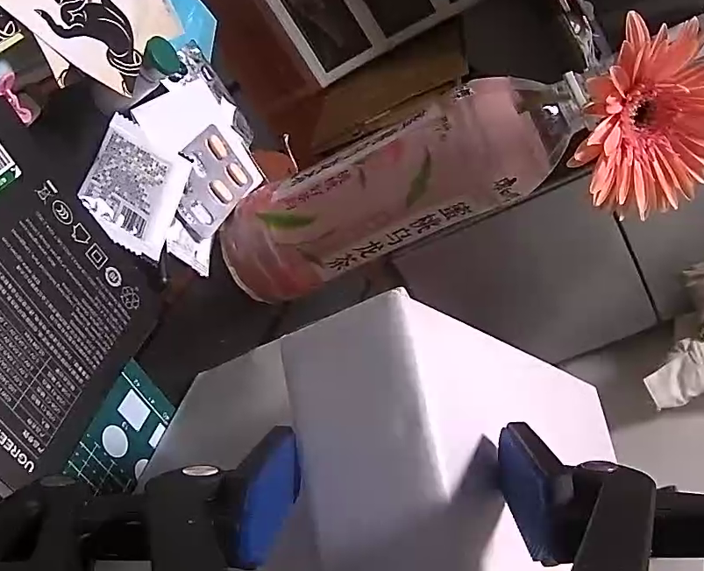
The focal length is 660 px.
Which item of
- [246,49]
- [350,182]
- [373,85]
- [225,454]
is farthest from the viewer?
[373,85]

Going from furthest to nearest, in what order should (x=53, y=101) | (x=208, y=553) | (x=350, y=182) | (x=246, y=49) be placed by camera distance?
1. (x=246, y=49)
2. (x=350, y=182)
3. (x=53, y=101)
4. (x=208, y=553)

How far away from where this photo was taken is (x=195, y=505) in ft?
0.300

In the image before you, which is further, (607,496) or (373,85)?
(373,85)

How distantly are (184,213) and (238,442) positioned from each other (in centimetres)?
14.4

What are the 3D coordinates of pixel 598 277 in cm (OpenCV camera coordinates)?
(64.9, -2.3, 164.1)

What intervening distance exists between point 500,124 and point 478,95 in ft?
0.060

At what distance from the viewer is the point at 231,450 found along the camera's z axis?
0.223 meters

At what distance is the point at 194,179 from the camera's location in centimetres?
33.9

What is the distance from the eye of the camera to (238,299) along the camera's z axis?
353 millimetres

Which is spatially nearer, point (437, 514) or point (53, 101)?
point (437, 514)

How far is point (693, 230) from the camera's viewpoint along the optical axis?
1.501 m

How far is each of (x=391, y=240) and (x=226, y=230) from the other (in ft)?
0.299

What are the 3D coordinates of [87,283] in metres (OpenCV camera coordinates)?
(-0.089, -0.001, 0.207)

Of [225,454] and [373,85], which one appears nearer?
[225,454]

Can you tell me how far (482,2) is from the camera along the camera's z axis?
1.821m

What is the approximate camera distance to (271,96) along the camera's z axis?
161.8 centimetres

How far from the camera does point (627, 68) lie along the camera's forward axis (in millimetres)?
240

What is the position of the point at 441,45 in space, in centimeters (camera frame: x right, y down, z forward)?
(23.5, -65.3, 167.7)

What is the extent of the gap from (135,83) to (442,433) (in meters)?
0.216

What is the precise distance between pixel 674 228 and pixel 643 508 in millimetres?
1634

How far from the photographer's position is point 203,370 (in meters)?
0.309

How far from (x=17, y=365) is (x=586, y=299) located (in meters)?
1.679
